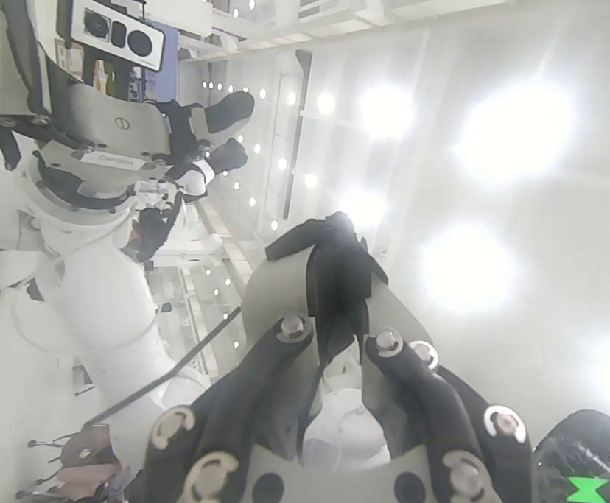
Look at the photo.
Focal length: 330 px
In this picture, how far from the camera is point (261, 180) (cm)? Number only. -> 806
If you measured from the camera, would point (337, 299) or point (204, 88) be closer? -> point (337, 299)
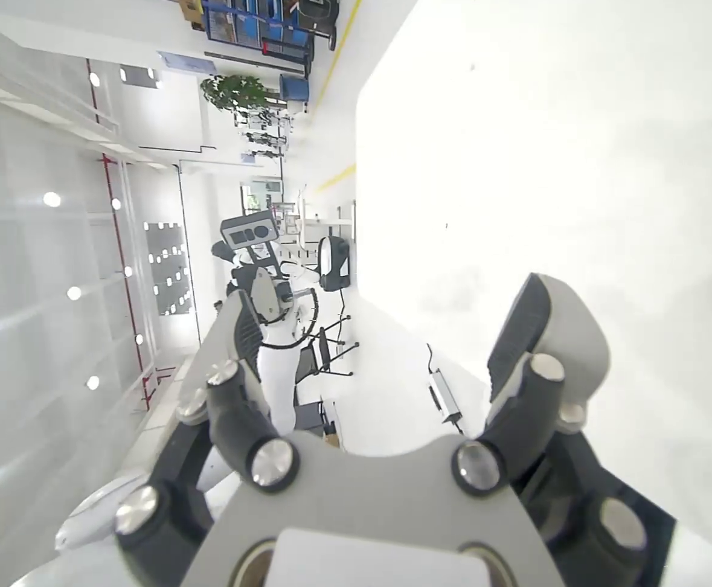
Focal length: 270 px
In this picture, how far from the camera is point (505, 118) (cm)? Number only. -> 28
If you measured from the camera, would point (589, 368) or point (58, 378) be closer? -> point (589, 368)
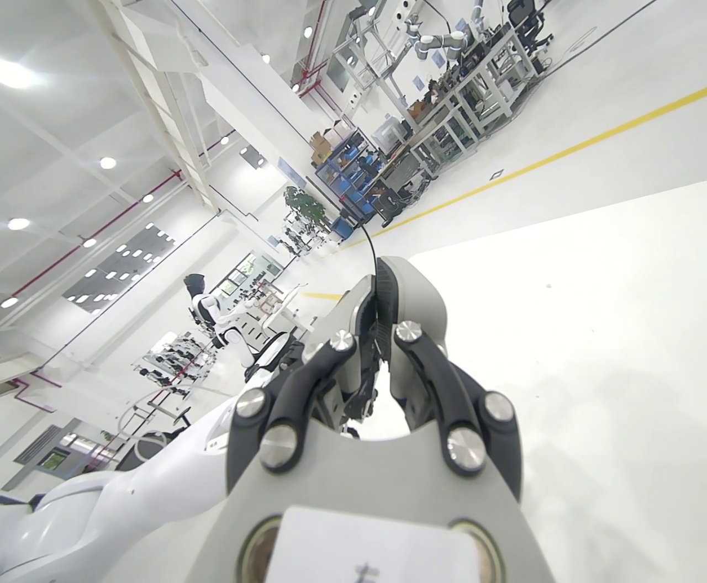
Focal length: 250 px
In this picture, how far from the camera is point (434, 205) (cm)? Number only. -> 327
If you measured from the camera, would point (606, 38) or point (306, 427) be closer? -> point (306, 427)
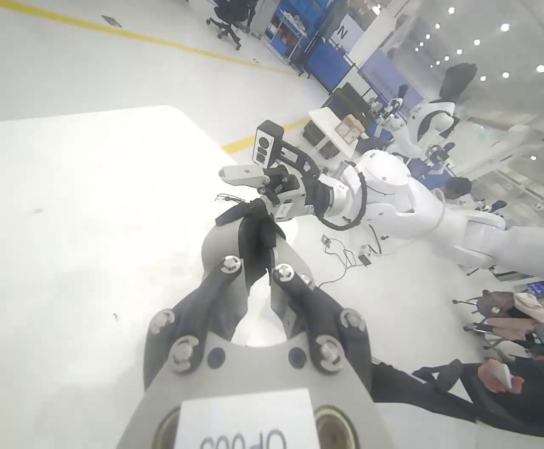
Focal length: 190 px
In this picture, how far from the camera is point (346, 349) (cm)? Number only. -> 7
If you measured from the camera, would point (287, 290) or point (201, 222) be closer? -> point (287, 290)
